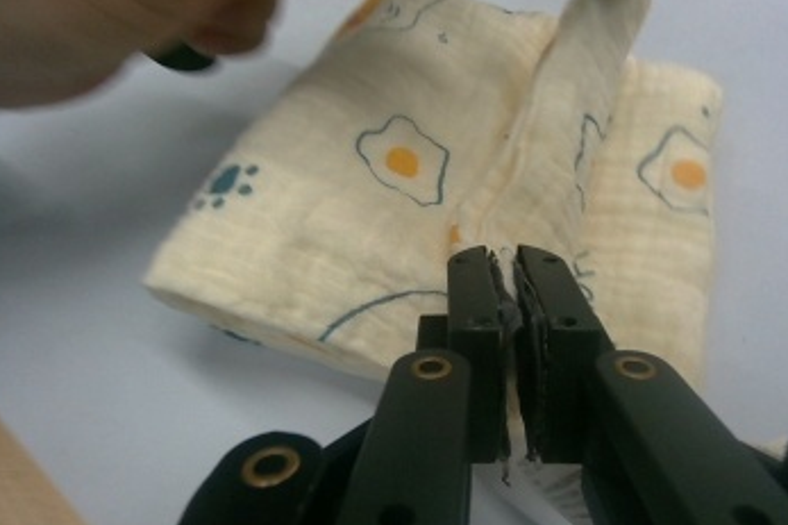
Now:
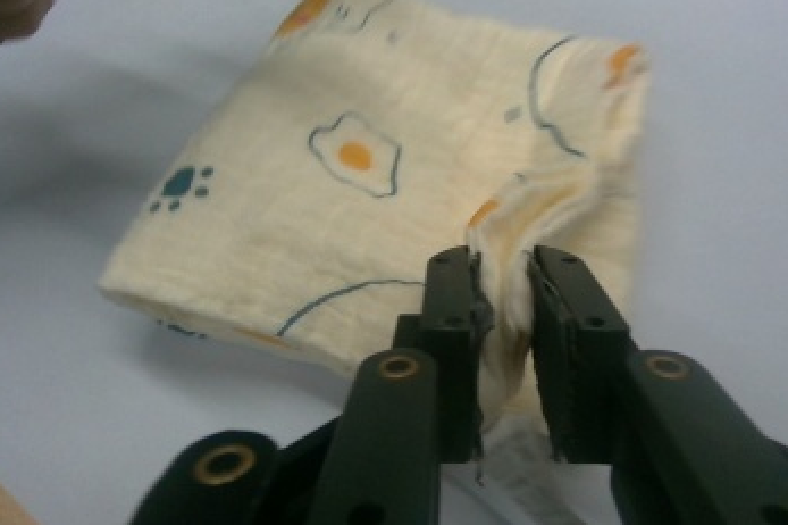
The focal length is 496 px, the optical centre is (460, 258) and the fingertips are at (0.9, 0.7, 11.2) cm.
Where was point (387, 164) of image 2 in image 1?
[434, 171]
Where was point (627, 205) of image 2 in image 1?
[702, 223]
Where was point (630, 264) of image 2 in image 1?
[706, 287]
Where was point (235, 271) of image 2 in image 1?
[278, 274]
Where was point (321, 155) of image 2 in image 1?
[368, 159]
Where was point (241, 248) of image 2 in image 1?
[285, 251]
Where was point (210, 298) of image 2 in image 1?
[253, 301]
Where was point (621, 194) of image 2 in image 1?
[694, 210]
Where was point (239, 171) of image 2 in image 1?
[285, 172]
